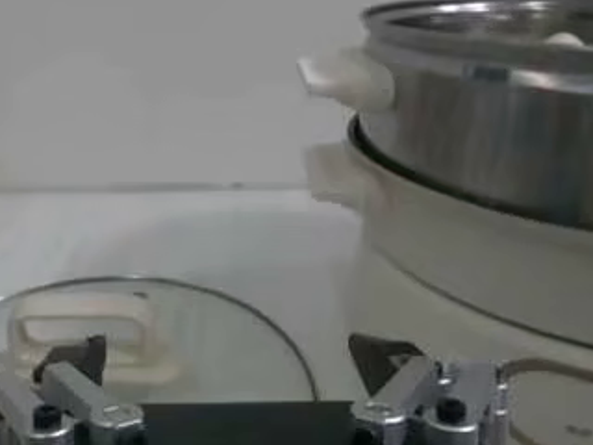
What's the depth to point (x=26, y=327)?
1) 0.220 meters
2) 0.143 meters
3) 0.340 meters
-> 3
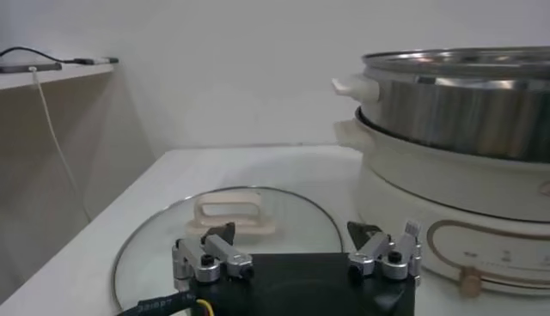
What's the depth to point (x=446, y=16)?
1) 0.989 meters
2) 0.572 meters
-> 2
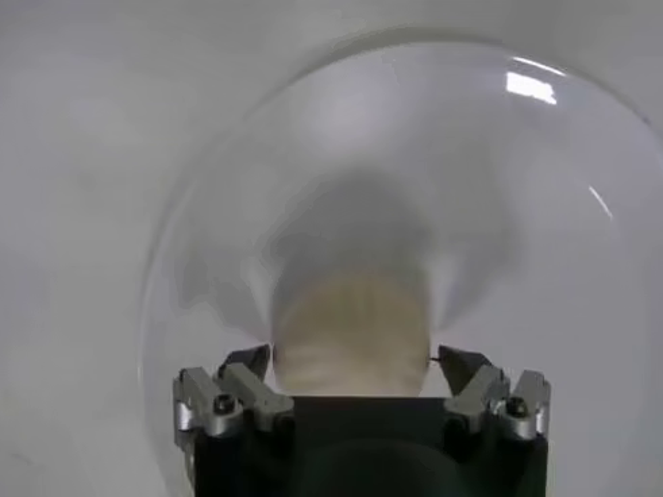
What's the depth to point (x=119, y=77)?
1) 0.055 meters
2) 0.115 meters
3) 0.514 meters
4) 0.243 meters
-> 4
